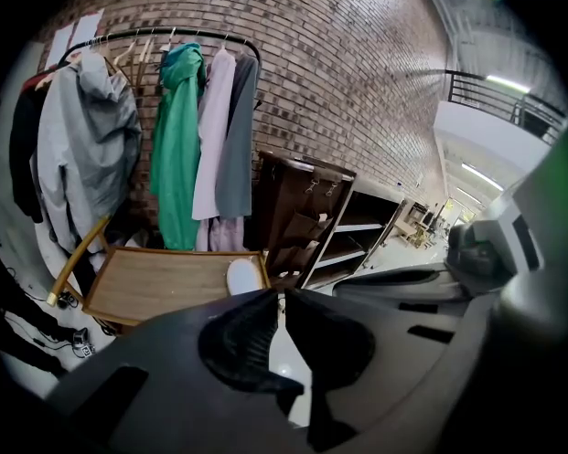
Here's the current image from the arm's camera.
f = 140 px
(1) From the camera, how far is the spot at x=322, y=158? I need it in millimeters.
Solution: 1002 millimeters
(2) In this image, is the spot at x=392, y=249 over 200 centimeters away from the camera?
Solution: yep
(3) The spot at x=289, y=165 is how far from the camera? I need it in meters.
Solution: 0.448 meters
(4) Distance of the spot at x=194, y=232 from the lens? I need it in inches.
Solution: 18.2 inches
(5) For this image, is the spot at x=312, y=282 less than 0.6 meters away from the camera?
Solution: nope
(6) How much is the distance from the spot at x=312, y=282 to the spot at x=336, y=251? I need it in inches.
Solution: 12.8 inches
